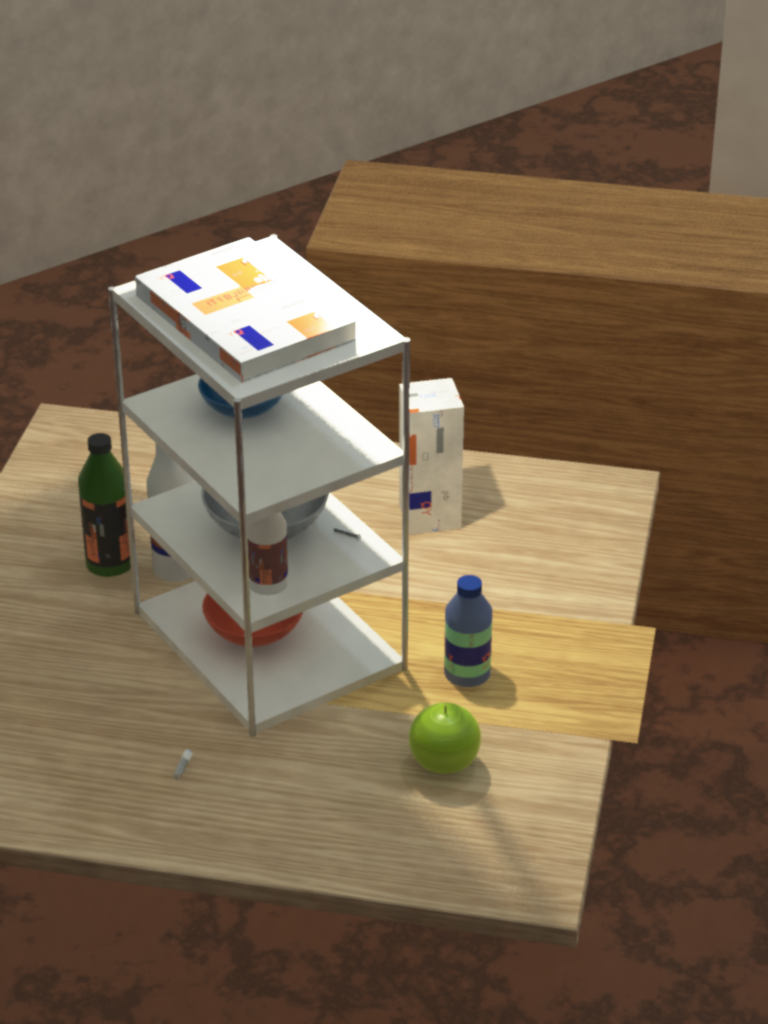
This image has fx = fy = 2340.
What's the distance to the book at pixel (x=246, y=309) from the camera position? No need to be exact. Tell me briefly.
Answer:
The camera is 2.6 meters from the book at pixel (x=246, y=309).
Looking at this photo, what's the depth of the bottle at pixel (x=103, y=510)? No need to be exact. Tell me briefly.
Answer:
Approximately 3.0 meters.
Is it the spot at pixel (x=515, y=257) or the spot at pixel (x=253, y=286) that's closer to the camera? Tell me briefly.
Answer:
The spot at pixel (x=253, y=286), it seems.
